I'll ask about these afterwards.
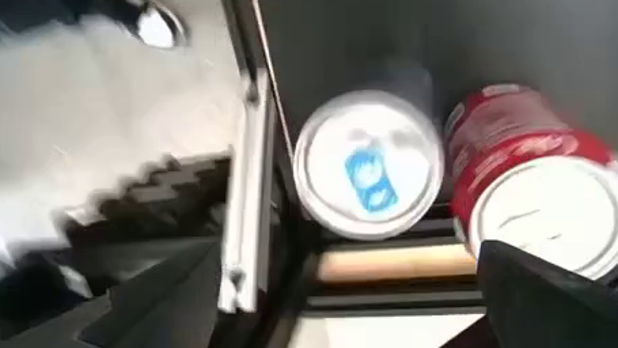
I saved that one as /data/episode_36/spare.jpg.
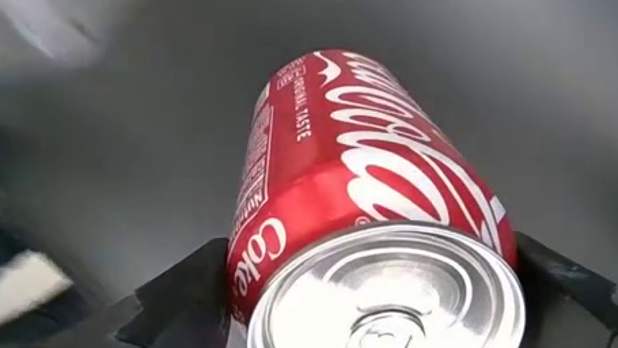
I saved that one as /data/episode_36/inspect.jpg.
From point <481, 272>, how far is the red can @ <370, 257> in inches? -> 0.8 inches.
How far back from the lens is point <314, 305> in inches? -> 3.3 inches.
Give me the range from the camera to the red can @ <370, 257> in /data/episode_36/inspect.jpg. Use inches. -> 3.2 inches.
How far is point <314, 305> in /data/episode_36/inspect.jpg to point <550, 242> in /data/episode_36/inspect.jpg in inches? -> 9.0 inches.
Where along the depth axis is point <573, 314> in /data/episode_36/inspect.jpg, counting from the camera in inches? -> 2.8 inches.
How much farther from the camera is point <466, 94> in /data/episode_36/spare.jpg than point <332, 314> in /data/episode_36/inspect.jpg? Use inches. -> 7.2 inches.
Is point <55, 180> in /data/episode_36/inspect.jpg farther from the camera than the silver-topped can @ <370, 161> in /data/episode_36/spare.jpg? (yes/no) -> Yes.
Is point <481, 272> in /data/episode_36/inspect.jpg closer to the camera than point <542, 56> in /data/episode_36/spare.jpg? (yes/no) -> Yes.
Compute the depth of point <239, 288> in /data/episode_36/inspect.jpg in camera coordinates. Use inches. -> 3.5 inches.
